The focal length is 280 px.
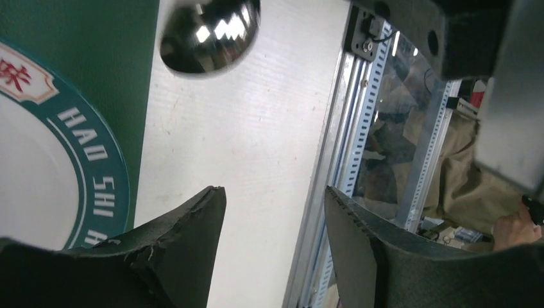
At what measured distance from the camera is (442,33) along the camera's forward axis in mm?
73

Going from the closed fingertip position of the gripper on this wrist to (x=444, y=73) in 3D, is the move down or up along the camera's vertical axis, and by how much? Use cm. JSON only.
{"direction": "up", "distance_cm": 4.3}

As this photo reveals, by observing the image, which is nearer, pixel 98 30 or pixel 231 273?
pixel 98 30

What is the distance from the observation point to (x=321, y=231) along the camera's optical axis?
44.6 cm

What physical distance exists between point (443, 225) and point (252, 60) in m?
1.079

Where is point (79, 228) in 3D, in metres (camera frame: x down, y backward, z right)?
(0.048, -0.185, -0.132)

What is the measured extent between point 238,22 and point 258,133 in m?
0.181

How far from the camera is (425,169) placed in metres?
0.760

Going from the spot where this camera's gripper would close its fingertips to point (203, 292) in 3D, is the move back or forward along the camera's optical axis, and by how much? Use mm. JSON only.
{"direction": "back", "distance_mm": 39}

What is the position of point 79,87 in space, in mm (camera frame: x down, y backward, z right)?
(-45, -181, -129)

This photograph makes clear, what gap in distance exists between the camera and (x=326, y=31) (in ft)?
1.083

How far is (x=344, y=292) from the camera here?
0.345ft

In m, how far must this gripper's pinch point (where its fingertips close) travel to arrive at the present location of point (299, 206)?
0.244

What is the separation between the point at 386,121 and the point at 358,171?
0.113 meters

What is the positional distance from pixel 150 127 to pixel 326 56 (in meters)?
0.226

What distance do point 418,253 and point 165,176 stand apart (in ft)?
0.714

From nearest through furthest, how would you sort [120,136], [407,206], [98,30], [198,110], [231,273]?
[98,30]
[120,136]
[198,110]
[231,273]
[407,206]

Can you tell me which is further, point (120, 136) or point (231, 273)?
point (231, 273)

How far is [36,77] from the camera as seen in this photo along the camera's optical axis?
0.144 m

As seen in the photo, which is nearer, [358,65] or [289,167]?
[289,167]

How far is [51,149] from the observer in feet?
0.546

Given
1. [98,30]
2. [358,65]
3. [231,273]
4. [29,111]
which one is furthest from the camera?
[358,65]

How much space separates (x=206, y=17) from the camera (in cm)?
11.2

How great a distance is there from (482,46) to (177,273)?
0.104 metres

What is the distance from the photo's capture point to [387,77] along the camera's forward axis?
46.8 cm

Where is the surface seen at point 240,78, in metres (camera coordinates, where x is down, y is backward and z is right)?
(-0.074, -0.265, -0.034)

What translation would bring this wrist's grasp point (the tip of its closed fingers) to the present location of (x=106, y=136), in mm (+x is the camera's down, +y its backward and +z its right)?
(-31, -21, -103)
